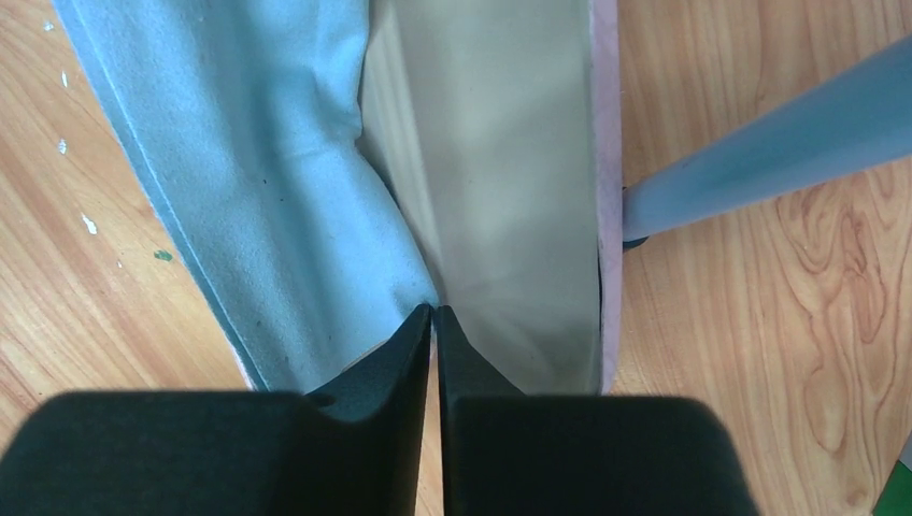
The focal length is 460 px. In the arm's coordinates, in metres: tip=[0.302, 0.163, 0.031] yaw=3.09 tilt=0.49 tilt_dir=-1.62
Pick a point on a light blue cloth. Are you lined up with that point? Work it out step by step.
Light blue cloth: at (226, 75)
Spot straight below the gripper: (435, 296)
Error right in the image ≈ -0.049 m
Error up in the image ≈ 0.073 m
Image right, in the arm's axes = (cos(yaw), sin(yaw)) = (cos(3.09), sin(3.09)) = (-0.999, 0.052)
Image up, in the arm's axes = (-sin(yaw), cos(yaw)) = (-0.052, -0.999)
Move = error right × image right + error up × image up = -0.049 × (-0.999, 0.052) + 0.073 × (-0.052, -0.999) = (0.045, -0.075) m
Target = tip + move = (0.302, 0.163) + (0.045, -0.075) = (0.347, 0.088) m
Distance to move = √(0.045² + (-0.075)²) = 0.087 m
Lined up (within 0.02 m)? 0.087 ≥ 0.02, so no
